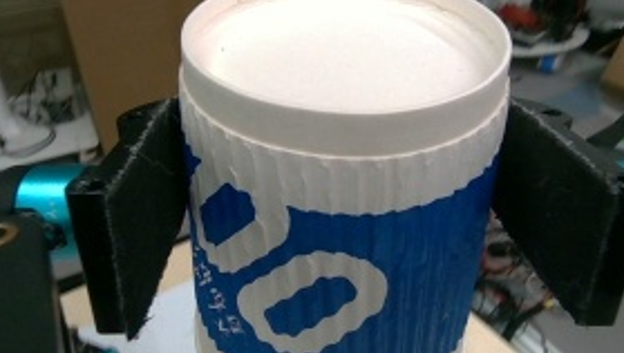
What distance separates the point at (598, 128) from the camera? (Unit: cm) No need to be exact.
215

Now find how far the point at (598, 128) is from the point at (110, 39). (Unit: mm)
2056

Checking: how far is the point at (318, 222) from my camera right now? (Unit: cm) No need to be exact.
8

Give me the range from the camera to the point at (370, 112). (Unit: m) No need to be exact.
0.07

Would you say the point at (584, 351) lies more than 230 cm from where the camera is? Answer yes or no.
No.

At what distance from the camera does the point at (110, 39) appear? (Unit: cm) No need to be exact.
173

